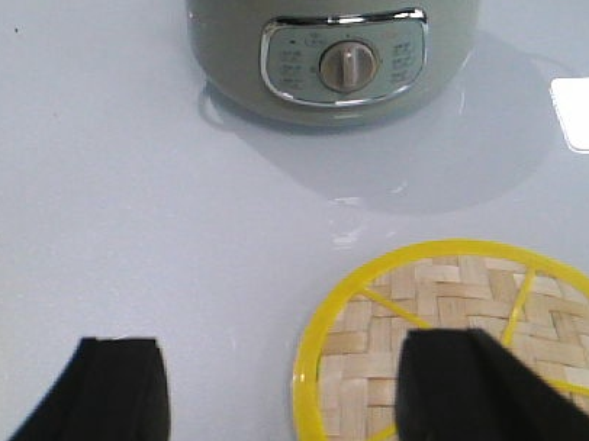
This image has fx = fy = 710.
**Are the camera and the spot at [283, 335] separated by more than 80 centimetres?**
no

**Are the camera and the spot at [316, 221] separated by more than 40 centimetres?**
yes

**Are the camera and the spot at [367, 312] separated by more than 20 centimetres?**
yes

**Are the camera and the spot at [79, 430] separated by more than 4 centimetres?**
yes

